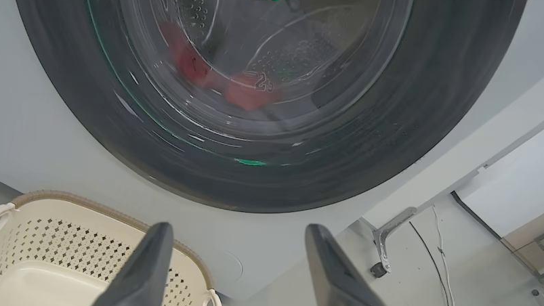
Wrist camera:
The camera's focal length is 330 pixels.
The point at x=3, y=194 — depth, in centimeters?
45.2 centimeters
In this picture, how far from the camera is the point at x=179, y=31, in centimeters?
40.1 centimeters
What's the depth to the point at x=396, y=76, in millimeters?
369 millimeters
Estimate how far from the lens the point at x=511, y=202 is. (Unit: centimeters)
308.0 centimeters
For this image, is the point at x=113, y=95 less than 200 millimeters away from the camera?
no
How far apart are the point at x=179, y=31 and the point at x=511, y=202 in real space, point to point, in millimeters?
3565 millimeters
